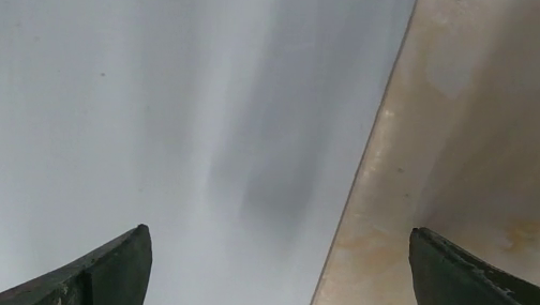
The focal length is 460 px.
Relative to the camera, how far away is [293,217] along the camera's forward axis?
16.6 cm

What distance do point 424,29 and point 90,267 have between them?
0.342ft

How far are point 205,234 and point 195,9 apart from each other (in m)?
0.09

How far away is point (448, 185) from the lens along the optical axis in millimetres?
137

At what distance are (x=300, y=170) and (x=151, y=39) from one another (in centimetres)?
7.0

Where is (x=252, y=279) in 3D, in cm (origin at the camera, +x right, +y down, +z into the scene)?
(-0.7, 5.1, 18.5)

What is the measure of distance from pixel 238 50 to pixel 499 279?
0.10 meters

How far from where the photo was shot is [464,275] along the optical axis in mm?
101

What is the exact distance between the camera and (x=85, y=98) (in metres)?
0.19

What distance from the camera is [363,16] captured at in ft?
0.43

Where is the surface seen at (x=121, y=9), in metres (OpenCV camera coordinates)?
(-0.052, -0.050, 0.168)

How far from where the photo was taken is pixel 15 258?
0.26 metres

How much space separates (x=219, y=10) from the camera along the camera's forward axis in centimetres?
15.1

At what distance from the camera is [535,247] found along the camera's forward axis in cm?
13.2

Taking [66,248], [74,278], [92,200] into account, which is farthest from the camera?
[66,248]

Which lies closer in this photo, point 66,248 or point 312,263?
point 312,263

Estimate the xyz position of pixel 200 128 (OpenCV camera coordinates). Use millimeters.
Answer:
(-25, -8, 171)

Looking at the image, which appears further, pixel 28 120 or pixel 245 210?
pixel 28 120

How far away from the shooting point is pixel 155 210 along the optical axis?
19.5cm

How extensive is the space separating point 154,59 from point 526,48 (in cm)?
11.9

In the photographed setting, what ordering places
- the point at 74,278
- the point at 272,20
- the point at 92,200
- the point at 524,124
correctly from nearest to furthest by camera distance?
the point at 74,278 → the point at 524,124 → the point at 272,20 → the point at 92,200

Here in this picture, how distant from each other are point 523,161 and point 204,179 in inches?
4.31
